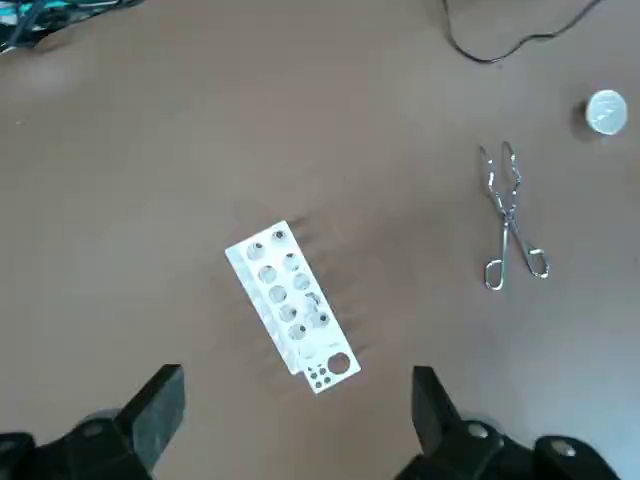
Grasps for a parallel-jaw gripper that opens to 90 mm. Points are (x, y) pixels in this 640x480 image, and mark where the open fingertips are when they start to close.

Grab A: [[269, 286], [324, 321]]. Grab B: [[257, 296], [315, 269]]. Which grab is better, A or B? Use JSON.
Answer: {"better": "B", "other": "too_narrow"}

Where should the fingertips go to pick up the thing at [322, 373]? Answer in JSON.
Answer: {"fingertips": [[268, 320], [327, 290]]}

